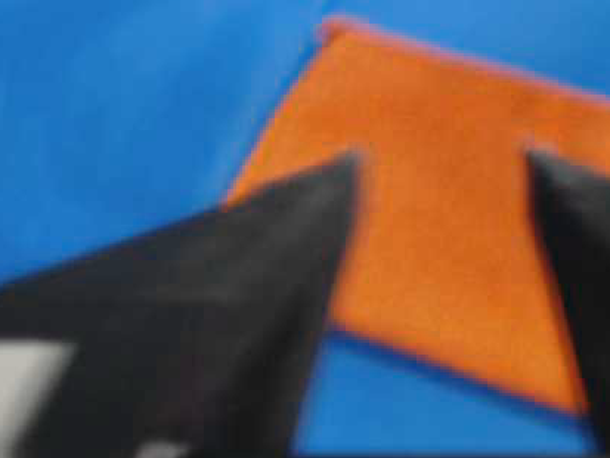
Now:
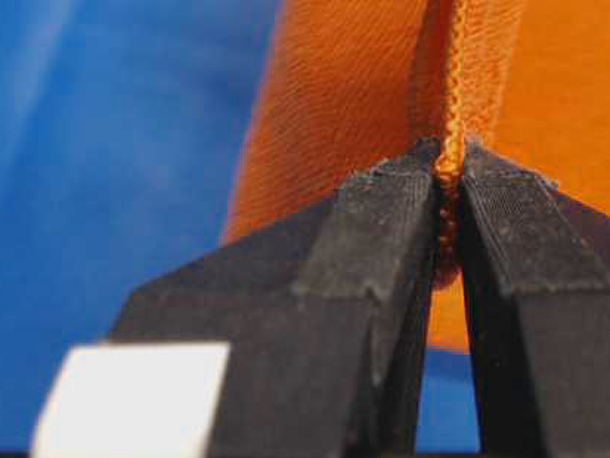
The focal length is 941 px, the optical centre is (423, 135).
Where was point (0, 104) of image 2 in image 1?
[187, 214]
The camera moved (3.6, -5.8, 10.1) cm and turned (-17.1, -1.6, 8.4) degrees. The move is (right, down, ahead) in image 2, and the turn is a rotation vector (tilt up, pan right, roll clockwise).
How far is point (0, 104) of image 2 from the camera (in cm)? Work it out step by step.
Match in image 1: (187, 214)
Lens distortion: small
With the camera's turn undone = (187, 214) rotated by (17.1, 1.6, -8.4) degrees = (205, -36)
Disparity in x = 205 - 0 = 205 px
Pixels from centre = 205 - 423 = -218 px
Depth = (focal length * move right - pixels from centre * move ahead) / disparity = (941 * 3.6 - (-218) * 10.1) / 205 = (3387.6 - (-2201.8)) / 205 = 5589.4 / 205 = 27.3 cm
